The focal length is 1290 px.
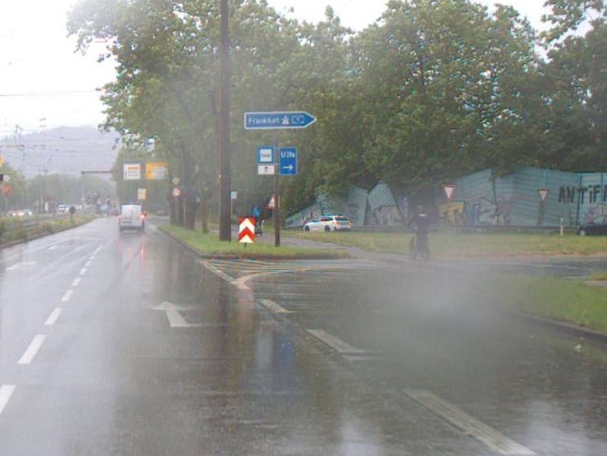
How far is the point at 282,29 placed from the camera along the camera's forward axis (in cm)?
6127

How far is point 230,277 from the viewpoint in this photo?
136 ft

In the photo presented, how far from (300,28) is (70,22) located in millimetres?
12138

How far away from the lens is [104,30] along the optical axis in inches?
2358

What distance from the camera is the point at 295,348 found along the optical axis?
45137 millimetres

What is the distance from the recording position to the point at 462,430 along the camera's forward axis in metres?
9.58

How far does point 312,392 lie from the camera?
1776 inches

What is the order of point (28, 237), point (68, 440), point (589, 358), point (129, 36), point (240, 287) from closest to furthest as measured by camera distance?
point (68, 440), point (589, 358), point (240, 287), point (28, 237), point (129, 36)

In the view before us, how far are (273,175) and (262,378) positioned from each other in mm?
6734

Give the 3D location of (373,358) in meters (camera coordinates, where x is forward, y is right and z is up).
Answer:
(44.91, 2.35, -4.29)

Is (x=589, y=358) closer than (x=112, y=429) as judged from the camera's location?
No

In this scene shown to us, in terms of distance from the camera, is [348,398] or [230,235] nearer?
[230,235]

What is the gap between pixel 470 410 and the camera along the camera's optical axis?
1048 cm

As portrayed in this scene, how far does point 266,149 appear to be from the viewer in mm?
44908

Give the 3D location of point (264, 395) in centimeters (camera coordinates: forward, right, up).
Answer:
(4498, -137, -554)

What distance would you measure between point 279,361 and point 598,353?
28.3m

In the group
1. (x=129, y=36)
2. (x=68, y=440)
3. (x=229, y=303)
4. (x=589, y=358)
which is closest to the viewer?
(x=68, y=440)

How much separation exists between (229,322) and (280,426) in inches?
151

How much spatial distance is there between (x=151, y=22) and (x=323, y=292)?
1810 centimetres

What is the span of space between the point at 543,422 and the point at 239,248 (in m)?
31.6

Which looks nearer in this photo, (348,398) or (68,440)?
(68,440)

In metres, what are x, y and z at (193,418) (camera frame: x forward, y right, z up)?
(9.64, -0.83, -1.35)

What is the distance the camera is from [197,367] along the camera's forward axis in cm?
4467
